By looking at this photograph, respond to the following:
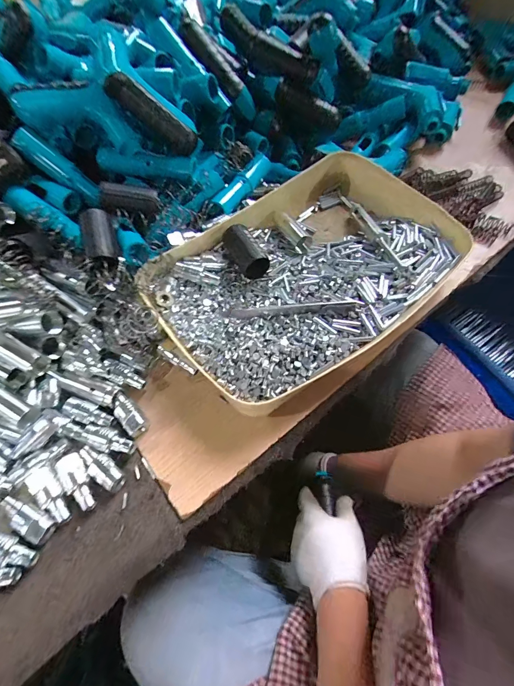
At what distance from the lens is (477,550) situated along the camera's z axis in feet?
0.72

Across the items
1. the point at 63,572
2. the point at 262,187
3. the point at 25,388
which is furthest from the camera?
the point at 262,187

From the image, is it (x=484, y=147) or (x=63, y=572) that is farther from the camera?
(x=484, y=147)

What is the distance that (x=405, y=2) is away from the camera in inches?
23.72

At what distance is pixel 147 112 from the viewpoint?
37.5 cm

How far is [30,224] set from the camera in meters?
0.38

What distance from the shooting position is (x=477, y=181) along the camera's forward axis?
47.2 cm

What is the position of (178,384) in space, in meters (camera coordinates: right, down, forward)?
(-0.084, 0.044, 0.362)

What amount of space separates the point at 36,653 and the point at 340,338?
362 millimetres

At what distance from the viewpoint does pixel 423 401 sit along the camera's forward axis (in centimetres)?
47.4

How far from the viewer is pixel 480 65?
1.937 feet

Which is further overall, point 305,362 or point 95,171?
point 95,171

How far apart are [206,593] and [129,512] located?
17.8cm

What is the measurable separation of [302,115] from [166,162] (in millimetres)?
220

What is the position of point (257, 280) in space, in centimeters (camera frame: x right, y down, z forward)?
(0.0, -7.3, 39.6)

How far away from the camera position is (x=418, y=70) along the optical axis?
1.684 feet

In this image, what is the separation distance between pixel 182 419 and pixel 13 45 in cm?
50.4

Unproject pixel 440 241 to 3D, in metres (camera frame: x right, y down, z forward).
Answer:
(0.214, -0.117, 0.392)

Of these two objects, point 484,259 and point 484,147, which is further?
point 484,147

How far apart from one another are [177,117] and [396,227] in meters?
0.29

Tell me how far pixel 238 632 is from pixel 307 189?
54.0 cm

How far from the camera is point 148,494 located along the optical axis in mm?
309

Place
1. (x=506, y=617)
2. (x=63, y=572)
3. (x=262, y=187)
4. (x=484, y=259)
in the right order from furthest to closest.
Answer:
(x=262, y=187) > (x=484, y=259) > (x=63, y=572) > (x=506, y=617)
